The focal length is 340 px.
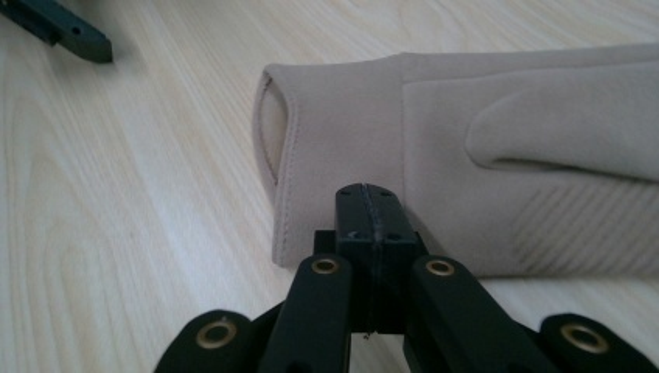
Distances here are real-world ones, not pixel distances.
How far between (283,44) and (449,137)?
95 mm

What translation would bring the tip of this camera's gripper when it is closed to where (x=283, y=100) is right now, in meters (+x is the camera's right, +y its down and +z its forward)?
(-0.026, -0.040, 0.019)

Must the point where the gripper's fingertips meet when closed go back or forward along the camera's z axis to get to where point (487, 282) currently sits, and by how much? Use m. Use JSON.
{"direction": "back", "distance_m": 0.025}

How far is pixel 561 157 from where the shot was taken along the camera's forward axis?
0.300 feet

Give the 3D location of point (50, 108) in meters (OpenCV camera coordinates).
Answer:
(-0.135, -0.038, 0.163)

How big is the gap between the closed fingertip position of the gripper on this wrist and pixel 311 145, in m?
0.025

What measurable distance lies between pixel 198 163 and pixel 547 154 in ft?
0.399

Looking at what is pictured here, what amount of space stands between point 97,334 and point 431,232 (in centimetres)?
11.5

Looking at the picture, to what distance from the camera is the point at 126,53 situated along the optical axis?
6.75 inches

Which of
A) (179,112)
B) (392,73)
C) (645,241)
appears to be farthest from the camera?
(179,112)

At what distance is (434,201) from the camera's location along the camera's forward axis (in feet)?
0.313

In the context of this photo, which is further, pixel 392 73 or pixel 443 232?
pixel 392 73

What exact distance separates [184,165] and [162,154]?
0.49 inches

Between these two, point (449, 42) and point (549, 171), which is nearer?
point (549, 171)

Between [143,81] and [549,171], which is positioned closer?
[549,171]

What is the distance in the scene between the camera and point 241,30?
16.7 cm

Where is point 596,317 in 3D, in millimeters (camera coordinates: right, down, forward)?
(78, 39, 98)

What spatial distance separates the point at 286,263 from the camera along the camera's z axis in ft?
0.328

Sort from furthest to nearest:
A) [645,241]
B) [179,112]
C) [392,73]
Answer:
[179,112] > [392,73] > [645,241]

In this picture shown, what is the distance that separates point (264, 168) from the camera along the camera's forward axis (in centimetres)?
12.8

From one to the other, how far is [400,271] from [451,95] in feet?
0.220

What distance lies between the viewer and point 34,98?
16.7 centimetres

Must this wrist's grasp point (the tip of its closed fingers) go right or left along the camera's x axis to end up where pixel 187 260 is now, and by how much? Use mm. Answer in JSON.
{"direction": "left", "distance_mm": 59}

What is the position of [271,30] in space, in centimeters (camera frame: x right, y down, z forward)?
(-2.8, -7.6, 16.4)

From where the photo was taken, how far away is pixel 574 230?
86 mm

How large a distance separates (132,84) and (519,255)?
0.175 meters

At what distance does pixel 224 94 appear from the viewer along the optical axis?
15.1 centimetres
